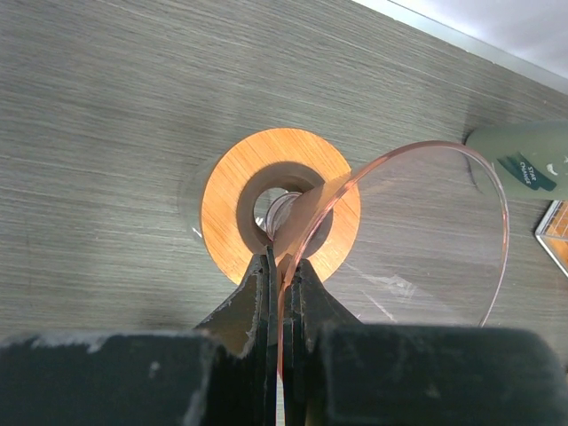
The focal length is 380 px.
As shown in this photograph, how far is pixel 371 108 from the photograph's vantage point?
0.405 meters

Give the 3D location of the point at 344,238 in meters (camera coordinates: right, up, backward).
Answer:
(0.029, -0.012, -0.180)

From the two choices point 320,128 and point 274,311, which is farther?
point 320,128

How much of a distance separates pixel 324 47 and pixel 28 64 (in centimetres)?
25.5

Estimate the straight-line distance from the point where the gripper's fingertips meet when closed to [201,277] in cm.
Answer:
22.7

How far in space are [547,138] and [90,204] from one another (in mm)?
418

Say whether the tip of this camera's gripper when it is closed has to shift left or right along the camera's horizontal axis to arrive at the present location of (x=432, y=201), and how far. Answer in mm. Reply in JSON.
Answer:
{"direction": "right", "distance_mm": 67}

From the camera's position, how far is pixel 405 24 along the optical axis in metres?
0.408

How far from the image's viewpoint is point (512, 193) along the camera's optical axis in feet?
1.372

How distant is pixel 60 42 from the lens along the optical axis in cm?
30.1

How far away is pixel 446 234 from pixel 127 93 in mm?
275

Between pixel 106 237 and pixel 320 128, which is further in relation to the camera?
pixel 320 128

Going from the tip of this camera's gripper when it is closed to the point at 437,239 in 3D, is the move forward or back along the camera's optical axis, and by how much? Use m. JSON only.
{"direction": "forward", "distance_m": 0.028}

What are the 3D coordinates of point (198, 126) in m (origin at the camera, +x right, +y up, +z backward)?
(-0.076, 0.077, -0.344)

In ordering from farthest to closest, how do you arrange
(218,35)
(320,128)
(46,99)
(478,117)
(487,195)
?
1. (478,117)
2. (320,128)
3. (218,35)
4. (46,99)
5. (487,195)

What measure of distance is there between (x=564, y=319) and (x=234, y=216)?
58.6cm

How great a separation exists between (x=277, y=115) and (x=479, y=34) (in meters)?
0.274

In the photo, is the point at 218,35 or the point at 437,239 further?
the point at 218,35

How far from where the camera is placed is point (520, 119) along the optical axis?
48.3 centimetres

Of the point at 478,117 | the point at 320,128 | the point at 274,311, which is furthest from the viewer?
the point at 478,117

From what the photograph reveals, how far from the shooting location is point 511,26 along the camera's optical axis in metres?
0.422

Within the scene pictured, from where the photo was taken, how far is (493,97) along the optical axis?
0.462 m

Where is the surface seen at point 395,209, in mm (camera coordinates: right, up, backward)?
(51, 2, -175)

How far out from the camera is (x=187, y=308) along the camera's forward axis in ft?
1.174

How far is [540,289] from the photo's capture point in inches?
20.96

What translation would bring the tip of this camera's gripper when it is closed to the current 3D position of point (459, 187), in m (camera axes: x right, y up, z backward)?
(0.077, 0.030, -0.016)

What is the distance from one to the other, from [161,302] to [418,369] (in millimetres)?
346
